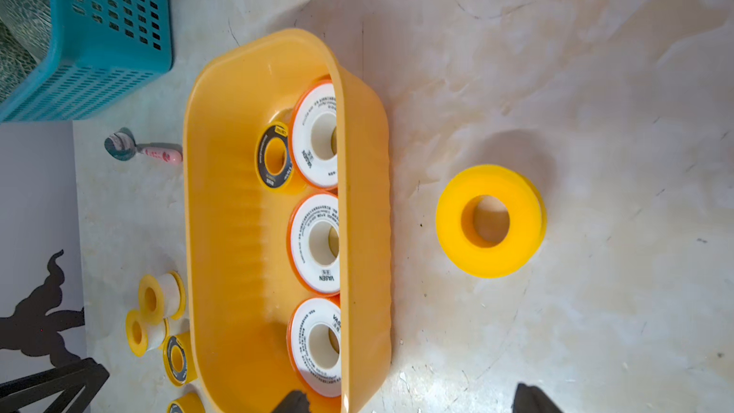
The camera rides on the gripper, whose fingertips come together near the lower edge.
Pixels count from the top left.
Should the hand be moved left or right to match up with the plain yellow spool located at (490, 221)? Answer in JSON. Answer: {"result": "right"}
